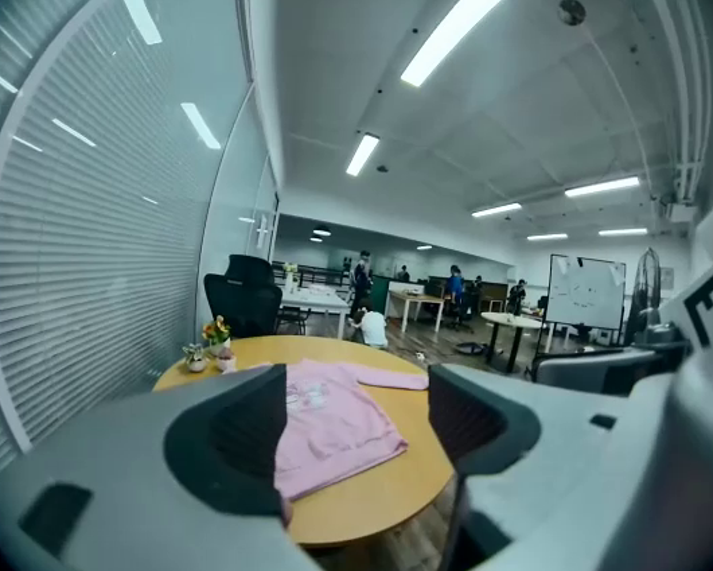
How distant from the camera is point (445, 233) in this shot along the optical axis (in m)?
5.079

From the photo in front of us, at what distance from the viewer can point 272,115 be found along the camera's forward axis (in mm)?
1614

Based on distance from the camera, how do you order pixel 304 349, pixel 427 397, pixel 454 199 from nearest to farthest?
pixel 427 397
pixel 304 349
pixel 454 199

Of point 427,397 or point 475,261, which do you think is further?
point 475,261

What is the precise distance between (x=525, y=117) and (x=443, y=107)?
4.078 feet

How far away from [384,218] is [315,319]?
2.771 metres

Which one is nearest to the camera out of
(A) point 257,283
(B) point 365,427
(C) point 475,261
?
(B) point 365,427

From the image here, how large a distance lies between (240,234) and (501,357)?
160.27 inches

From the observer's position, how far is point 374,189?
4.373 metres

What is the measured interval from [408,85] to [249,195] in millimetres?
2461

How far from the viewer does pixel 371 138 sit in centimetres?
216.3

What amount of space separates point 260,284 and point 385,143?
12.155 feet

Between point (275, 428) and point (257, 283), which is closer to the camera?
point (275, 428)

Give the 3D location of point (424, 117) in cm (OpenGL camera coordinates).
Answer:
(105.4, 260.7, -245.3)

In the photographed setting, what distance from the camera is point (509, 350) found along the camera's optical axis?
3195 mm

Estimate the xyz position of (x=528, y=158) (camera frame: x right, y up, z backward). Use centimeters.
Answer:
(316.0, 228.3, -258.5)

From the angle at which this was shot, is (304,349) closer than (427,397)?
No

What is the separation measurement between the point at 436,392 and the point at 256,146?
7.243 ft

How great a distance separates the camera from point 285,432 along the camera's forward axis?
41.6 centimetres

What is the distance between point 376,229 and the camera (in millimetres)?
4616

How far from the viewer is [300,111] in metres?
2.477

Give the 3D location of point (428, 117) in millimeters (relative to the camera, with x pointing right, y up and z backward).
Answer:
(1118, 2605, -2441)

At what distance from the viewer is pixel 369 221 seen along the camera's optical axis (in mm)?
4529
